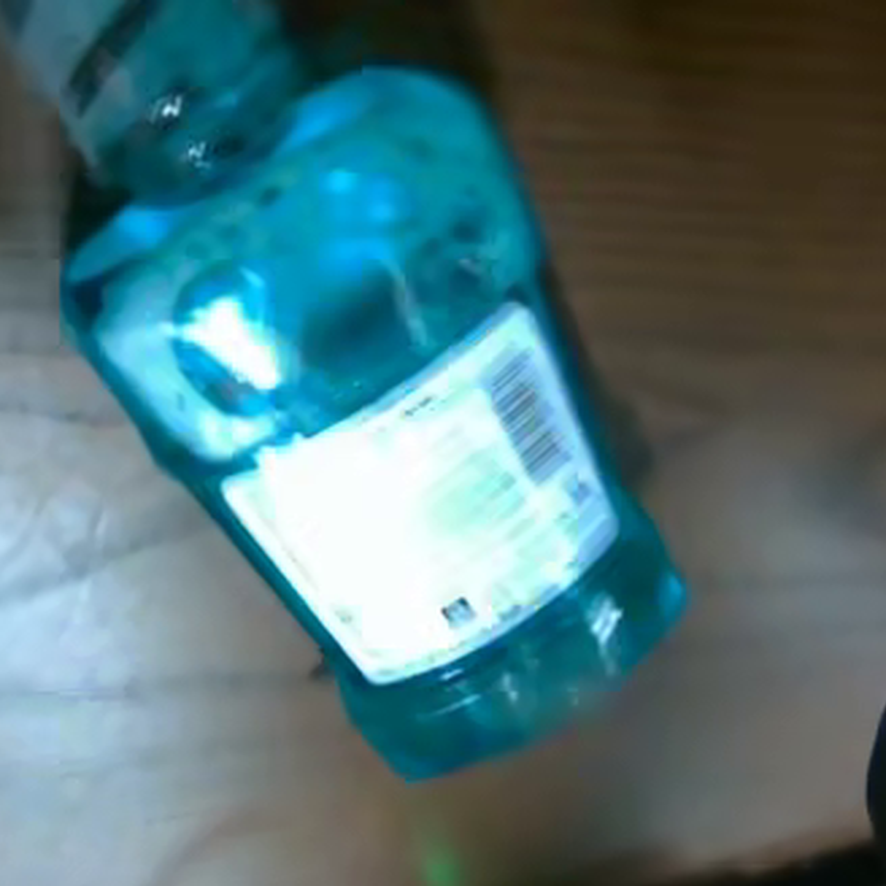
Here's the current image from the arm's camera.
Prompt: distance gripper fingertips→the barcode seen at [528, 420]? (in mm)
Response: 76

